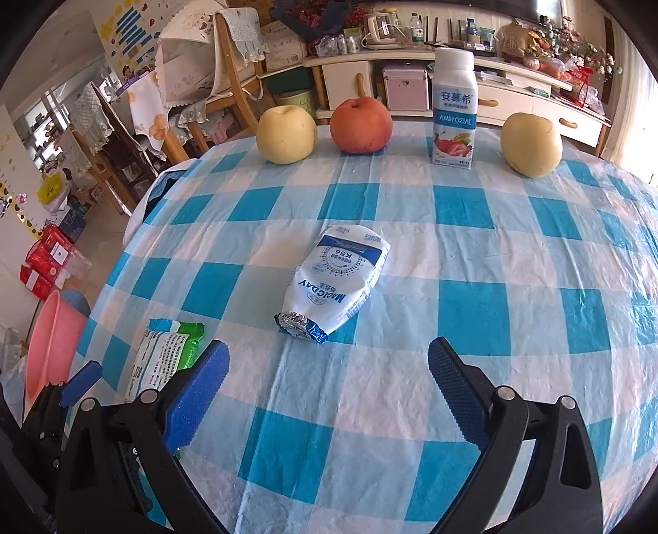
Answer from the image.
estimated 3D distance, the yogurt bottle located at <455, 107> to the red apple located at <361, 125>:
4 in.
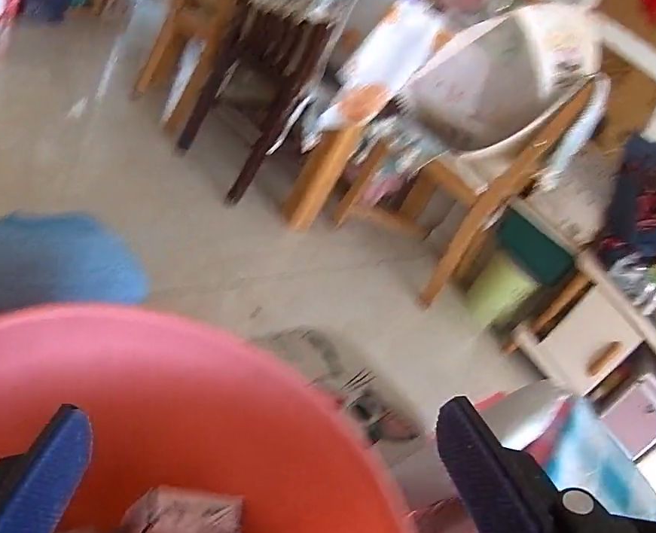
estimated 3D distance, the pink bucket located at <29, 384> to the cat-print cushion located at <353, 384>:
19 in.
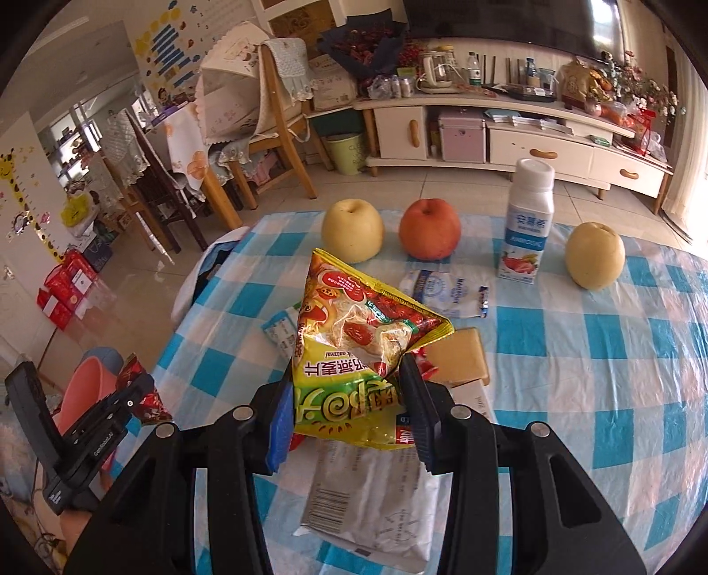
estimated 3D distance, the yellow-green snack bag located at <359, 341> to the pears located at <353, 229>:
9 in.
